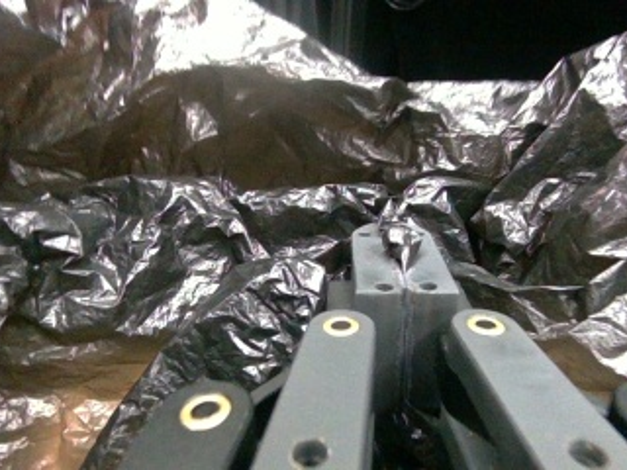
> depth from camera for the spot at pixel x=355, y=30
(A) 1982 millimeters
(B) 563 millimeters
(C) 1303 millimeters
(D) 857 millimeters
C
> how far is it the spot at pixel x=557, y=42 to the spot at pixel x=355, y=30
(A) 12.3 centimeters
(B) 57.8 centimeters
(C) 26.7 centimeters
B
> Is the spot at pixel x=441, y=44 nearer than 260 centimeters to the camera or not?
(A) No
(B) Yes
B
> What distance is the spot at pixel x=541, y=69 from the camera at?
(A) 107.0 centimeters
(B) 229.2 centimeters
A
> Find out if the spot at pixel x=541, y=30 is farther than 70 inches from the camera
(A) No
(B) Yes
A
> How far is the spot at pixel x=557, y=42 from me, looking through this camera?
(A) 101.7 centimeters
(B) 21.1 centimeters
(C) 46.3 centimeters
A
